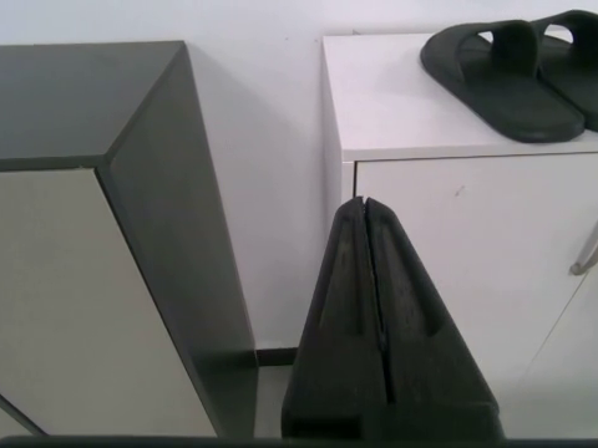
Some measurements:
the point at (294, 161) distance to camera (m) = 0.635
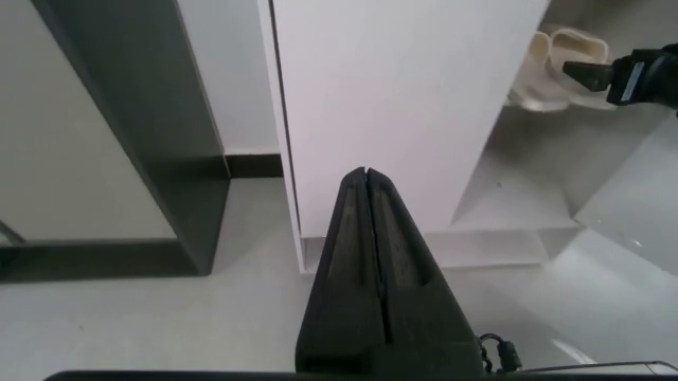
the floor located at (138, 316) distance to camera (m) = 0.592
